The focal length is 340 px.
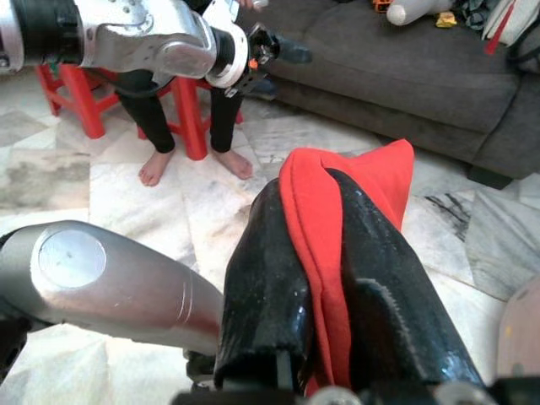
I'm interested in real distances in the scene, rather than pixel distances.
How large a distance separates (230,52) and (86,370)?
0.849m

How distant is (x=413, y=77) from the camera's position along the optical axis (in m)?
1.016

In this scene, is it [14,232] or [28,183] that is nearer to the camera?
[14,232]

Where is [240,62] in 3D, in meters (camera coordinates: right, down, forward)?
(-0.031, -0.139, 0.350)

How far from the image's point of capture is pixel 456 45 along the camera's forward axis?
3.233 ft

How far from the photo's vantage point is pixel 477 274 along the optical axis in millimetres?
960

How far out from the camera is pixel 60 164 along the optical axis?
1.254 metres

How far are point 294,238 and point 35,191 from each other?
1368 mm

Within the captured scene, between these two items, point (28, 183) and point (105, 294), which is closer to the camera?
point (105, 294)

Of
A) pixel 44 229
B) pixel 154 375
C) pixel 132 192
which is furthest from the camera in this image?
pixel 132 192

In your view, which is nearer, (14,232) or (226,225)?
(14,232)

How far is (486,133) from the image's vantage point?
1.039m

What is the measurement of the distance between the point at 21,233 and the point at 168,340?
180 mm

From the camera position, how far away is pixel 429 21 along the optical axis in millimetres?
1047

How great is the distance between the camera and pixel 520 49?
0.906 meters

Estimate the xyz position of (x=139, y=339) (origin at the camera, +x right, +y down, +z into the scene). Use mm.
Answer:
(-137, 149, 357)

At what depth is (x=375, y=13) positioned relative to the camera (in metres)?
1.111

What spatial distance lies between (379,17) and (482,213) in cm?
70.9

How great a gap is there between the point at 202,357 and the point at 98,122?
1160 mm

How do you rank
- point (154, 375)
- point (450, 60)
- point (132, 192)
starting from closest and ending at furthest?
point (154, 375) < point (450, 60) < point (132, 192)

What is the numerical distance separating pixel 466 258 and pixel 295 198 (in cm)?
109.4

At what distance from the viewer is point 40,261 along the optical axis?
286 mm

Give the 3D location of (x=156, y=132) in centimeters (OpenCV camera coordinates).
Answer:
(-37.7, -21.6, 113.3)
